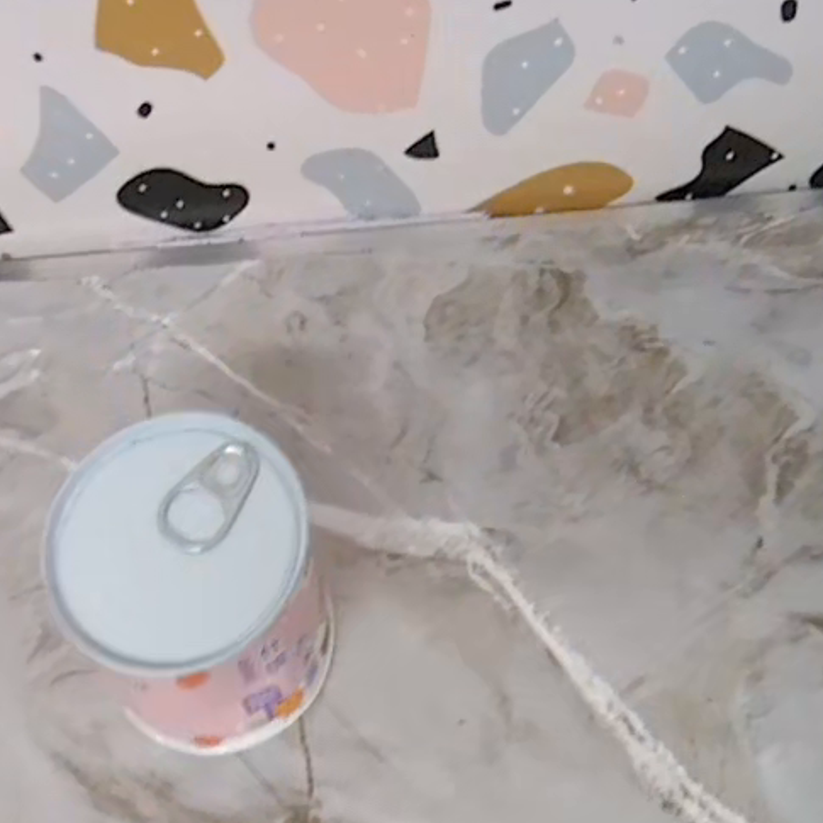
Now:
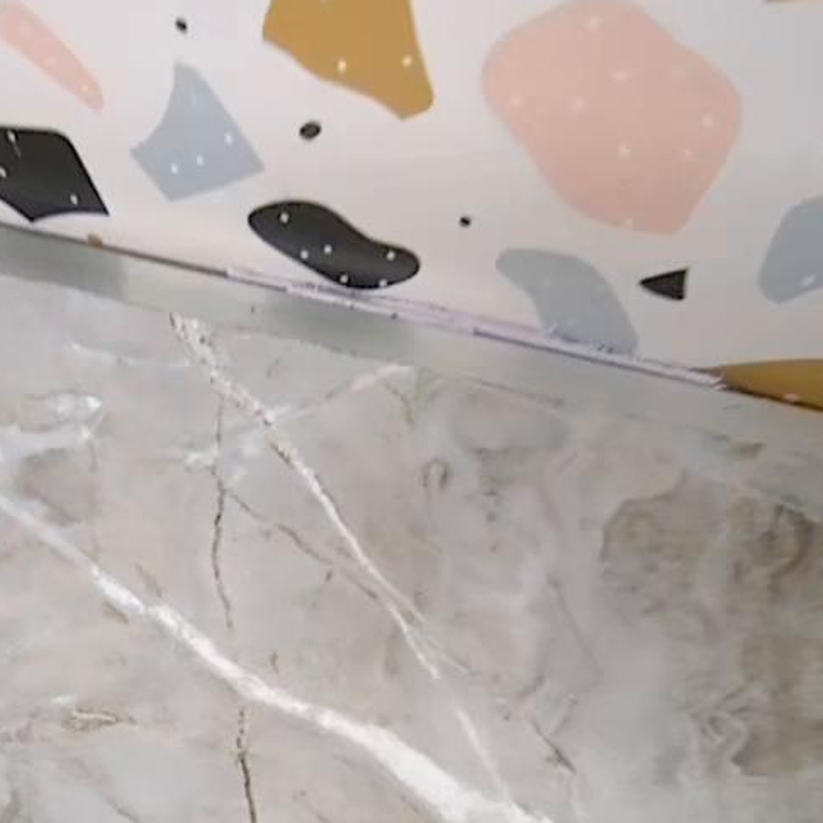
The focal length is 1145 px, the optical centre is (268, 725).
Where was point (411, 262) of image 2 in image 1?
[242, 193]
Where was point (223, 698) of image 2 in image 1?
hidden
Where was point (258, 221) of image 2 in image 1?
[125, 197]
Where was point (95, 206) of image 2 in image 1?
[2, 227]
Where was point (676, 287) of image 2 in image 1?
[430, 148]
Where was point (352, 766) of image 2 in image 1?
hidden
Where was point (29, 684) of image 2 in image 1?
[36, 550]
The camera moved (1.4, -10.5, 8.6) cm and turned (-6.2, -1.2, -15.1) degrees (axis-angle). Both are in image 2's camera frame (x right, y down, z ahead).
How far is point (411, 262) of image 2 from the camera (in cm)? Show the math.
Match in image 1: (242, 193)
Lens distortion: small, but non-square pixels can throw off triangulation
Depth by eye ≈ 32.1 cm
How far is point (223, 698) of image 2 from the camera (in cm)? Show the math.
Match in image 1: hidden, so can't triangulate
Depth by eye ≈ 29.1 cm
